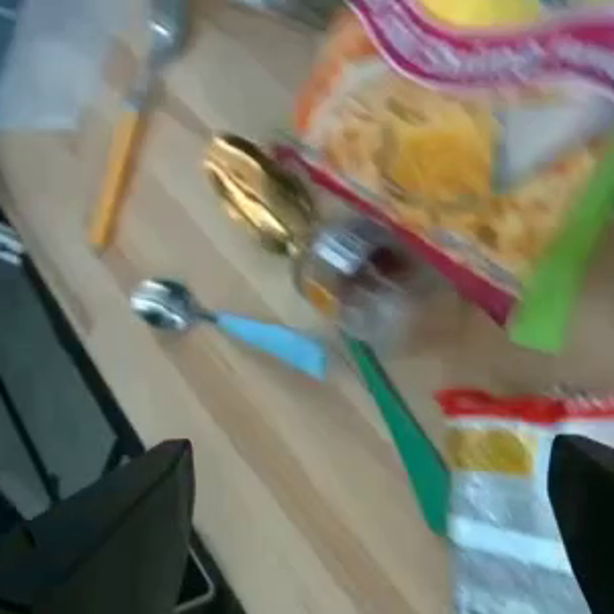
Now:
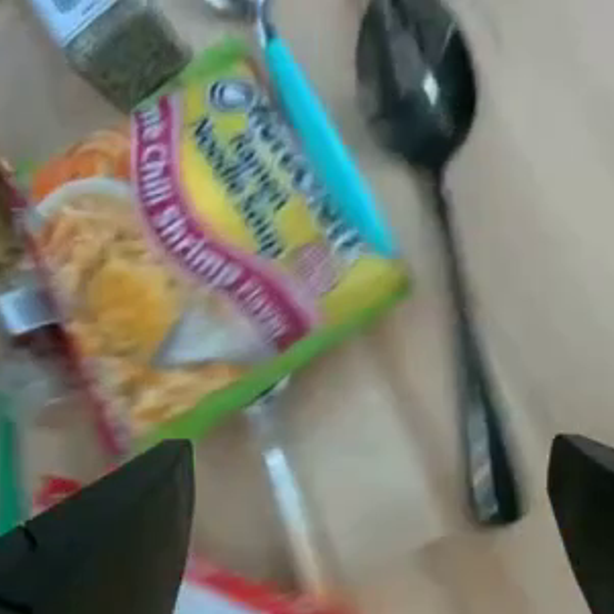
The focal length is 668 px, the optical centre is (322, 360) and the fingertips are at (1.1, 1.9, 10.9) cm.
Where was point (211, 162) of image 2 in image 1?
out of view
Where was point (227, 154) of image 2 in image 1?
out of view
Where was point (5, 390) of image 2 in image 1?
[361, 336]
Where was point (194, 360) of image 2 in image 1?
[541, 157]
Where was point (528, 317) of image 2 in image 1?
out of view
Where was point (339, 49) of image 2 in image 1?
out of view
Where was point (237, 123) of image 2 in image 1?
out of view
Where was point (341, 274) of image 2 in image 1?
out of view
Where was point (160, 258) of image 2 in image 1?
[444, 94]
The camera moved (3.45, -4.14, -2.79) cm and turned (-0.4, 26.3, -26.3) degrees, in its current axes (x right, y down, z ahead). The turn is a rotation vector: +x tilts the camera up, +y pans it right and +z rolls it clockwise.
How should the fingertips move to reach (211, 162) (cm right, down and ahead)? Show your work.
Match in image 1: out of view, so can't triangulate
Estimated depth ≈ 23.7 cm
Right of the camera = (x − centre x) × depth / focal length = (211 − 322) × 23.7 / 668 = -3.9 cm
Down from the camera = (y − centre y) × depth / focal length = (162 − 360) × 23.7 / 668 = -7.0 cm
Offset = (right, down, depth) − fingertips = (-3.9, -7.0, 23.7) − (1.1, 1.9, 10.9) = (-5.0, -8.9, 12.8) cm
Between the fingers? no
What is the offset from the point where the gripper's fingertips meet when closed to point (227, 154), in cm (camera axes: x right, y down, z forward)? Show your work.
Match in image 1: out of view, so can't triangulate
Estimated depth ≈ 23.8 cm
Right of the camera = (x − centre x) × depth / focal length = (227 − 322) × 23.8 / 668 = -3.4 cm
Down from the camera = (y − centre y) × depth / focal length = (154 − 360) × 23.8 / 668 = -7.3 cm
Offset = (right, down, depth) − fingertips = (-3.4, -7.3, 23.8) − (1.1, 1.9, 10.9) = (-4.5, -9.2, 12.9) cm
Between the fingers? no
